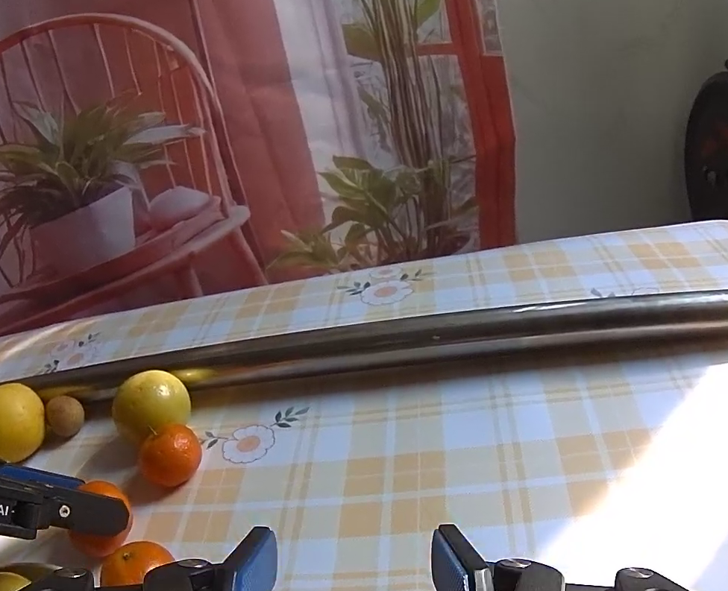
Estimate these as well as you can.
Input: How far into the scene is the point at <450, 334>, counting from the camera?
(A) 0.31 m
(B) 0.14 m
(C) 0.66 m
(D) 0.07 m
Output: A
Input: For this image, determine the depth of the point at <379, 253>.
(A) 0.91 m
(B) 1.75 m
Output: A
Input: Tell me the distance from the camera to the point at <236, 44>.
(A) 1.10 m
(B) 0.68 m
(C) 0.42 m
Output: B
Input: Is it the case that the point at <565, 229> lies farther from the camera than the point at <202, 38>?
(A) No
(B) Yes
Output: B
Input: Depth to the point at <459, 80>, please.
(A) 0.86 m
(B) 0.26 m
(C) 0.38 m
(D) 0.57 m
Output: A
Input: Find the depth of the point at <359, 39>.
(A) 1.35 m
(B) 0.76 m
Output: B
Input: Please determine how far apart the point at <236, 44> and the point at <359, 39> are.
(A) 0.40 m
(B) 0.18 m
(C) 0.27 m
Output: B
